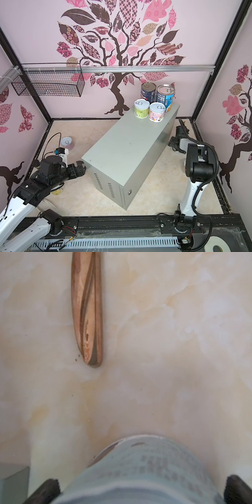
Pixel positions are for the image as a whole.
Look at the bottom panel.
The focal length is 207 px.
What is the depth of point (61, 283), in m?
0.128
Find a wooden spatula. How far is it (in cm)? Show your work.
Location: (86, 290)
Opposite edges: (71, 280), (100, 279)
Size in the image = sqrt((100 - 71)**2 + (280 - 279)**2) = 29 px
Physical size ~ 1.8 cm
Distance = focal length * physical size / size in the image = 207 * 1.8 / 29 = 12.8 cm
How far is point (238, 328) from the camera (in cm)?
11.4
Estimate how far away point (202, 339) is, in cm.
11.5
